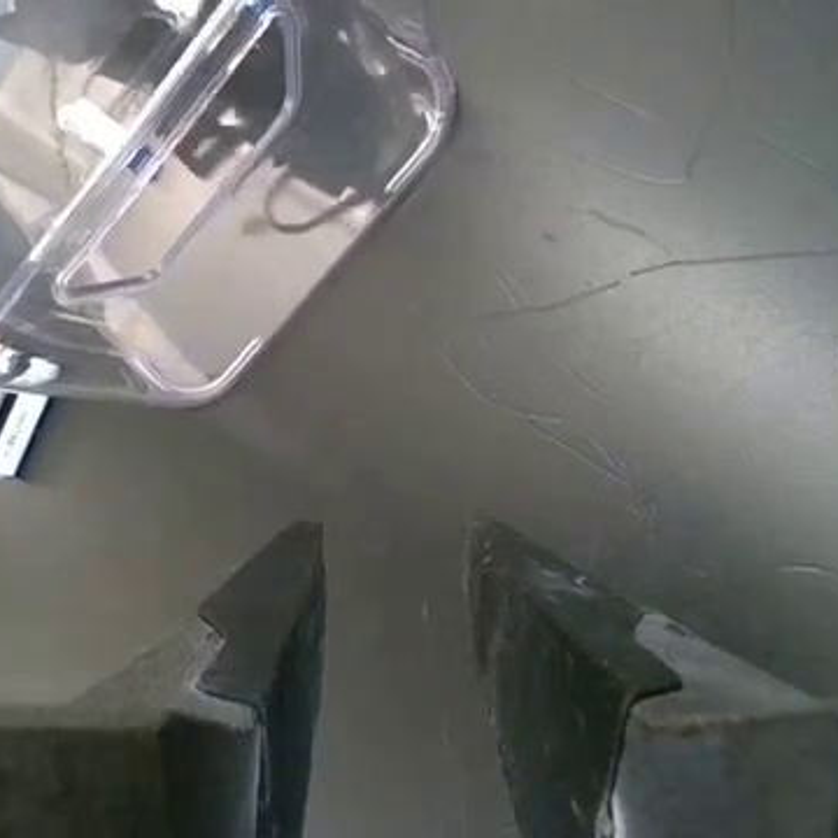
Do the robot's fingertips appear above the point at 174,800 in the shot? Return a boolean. True
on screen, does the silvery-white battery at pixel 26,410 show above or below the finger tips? Above
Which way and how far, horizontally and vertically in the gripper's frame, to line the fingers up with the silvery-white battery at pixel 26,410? 12.2 cm to the left, 3.9 cm down
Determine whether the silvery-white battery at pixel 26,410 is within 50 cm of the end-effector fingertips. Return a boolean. True
